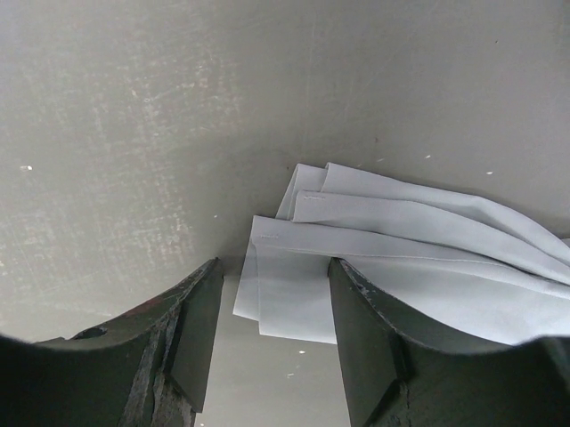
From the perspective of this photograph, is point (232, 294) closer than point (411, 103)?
No

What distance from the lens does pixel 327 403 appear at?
0.190 meters

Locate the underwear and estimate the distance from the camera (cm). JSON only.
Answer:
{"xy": [419, 258], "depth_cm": 14.6}

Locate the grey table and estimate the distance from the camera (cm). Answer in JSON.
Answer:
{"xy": [134, 107], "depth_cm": 12.4}

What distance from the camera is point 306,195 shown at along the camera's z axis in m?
0.137

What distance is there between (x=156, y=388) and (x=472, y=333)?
15.2cm

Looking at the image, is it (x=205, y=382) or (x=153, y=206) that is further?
(x=153, y=206)

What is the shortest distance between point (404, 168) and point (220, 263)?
0.272ft

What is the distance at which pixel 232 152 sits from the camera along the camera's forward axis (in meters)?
0.133

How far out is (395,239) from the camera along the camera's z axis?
14.5 cm

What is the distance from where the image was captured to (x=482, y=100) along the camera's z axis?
5.12 inches

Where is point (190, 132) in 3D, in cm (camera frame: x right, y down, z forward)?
(-3.5, -3.1, 12.9)

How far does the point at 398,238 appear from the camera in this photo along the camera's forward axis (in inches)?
5.71

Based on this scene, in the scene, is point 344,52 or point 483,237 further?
point 483,237

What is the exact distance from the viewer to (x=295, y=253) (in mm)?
145

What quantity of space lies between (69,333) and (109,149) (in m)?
0.092

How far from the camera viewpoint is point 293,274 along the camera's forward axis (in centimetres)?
15.0

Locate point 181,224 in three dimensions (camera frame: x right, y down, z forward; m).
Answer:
(-0.042, 0.003, 0.143)

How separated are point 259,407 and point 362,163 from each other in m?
0.142
